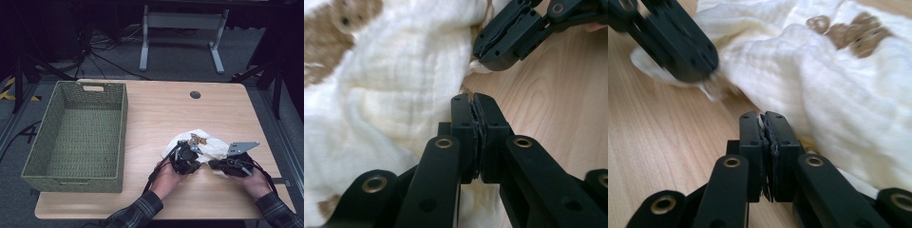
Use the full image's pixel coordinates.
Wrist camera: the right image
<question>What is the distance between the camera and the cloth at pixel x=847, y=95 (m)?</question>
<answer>0.090 meters</answer>
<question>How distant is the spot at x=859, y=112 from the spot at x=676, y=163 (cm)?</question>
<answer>10.5 centimeters</answer>
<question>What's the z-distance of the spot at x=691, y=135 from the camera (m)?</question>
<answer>0.134 meters</answer>
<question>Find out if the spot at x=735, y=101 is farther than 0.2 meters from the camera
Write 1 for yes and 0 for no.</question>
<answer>0</answer>
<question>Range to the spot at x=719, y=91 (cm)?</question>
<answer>15.0 centimeters</answer>
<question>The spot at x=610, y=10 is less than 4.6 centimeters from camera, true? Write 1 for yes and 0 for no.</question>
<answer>0</answer>
